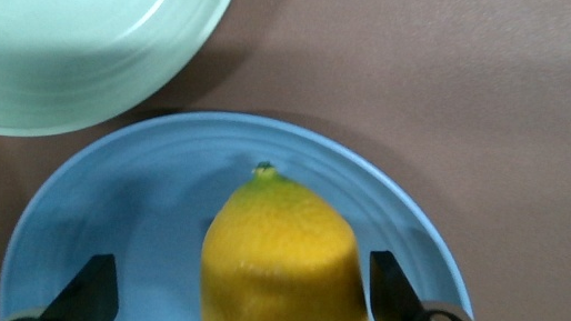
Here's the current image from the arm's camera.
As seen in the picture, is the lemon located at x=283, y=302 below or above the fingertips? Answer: below
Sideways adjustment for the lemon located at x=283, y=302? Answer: 1.4 centimeters to the right
